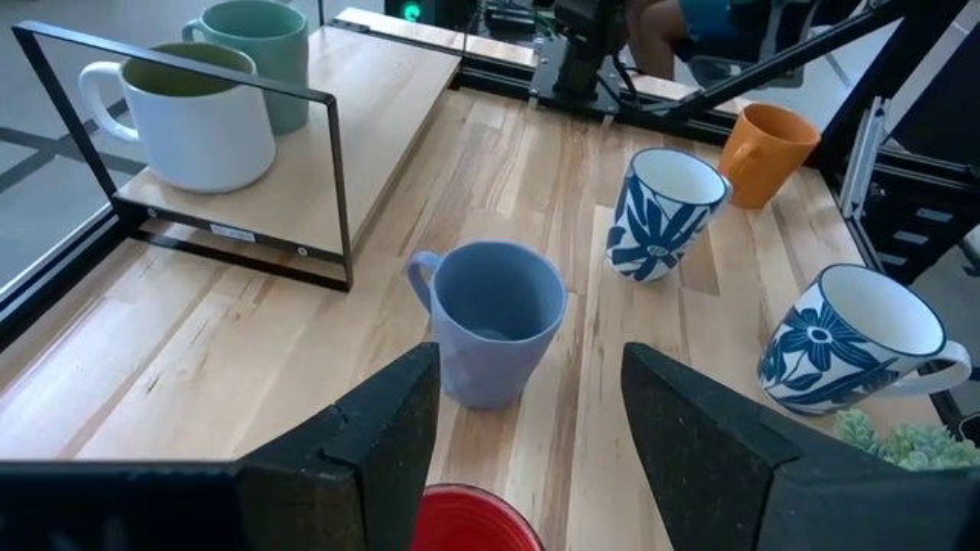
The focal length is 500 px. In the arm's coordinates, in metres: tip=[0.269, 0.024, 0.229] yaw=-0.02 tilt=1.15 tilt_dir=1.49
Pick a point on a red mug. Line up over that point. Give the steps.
Red mug: at (476, 525)
Going straight down, the gripper lands: below the picture
Error right in the picture ≈ 0.003 m
Error up in the picture ≈ 0.024 m
Picture right, in the arm's axes = (cos(yaw), sin(yaw)) = (cos(-0.02), sin(-0.02)) = (1.000, -0.020)
Picture up, in the arm's axes = (-sin(yaw), cos(yaw)) = (0.020, 1.000)
Move = error right * picture right + error up * picture up = 0.003 * (1.000, -0.020) + 0.024 * (0.020, 1.000) = (0.003, 0.024) m
Goal = tip + move = (0.269, 0.024) + (0.003, 0.024) = (0.272, 0.048) m
Length of the move = sqrt(0.003^2 + 0.024^2) = 0.024 m
Already lined up (within 0.02 m)? 0.024 >= 0.02, so no
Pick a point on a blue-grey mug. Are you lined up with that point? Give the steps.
Blue-grey mug: at (490, 320)
Going straight down, the gripper lands: below the picture
Error right in the picture ≈ 0.014 m
Error up in the picture ≈ 0.195 m
Picture right, in the arm's axes = (cos(yaw), sin(yaw)) = (cos(-0.02), sin(-0.02)) = (1.000, -0.020)
Picture up, in the arm's axes = (-sin(yaw), cos(yaw)) = (0.020, 1.000)
Move = error right * picture right + error up * picture up = 0.014 * (1.000, -0.020) + 0.195 * (0.020, 1.000) = (0.018, 0.195) m
Goal = tip + move = (0.269, 0.024) + (0.018, 0.195) = (0.287, 0.219) m
Length of the move = sqrt(0.018^2 + 0.195^2) = 0.196 m
Lined up (within 0.02 m)? 0.196 >= 0.02, so no
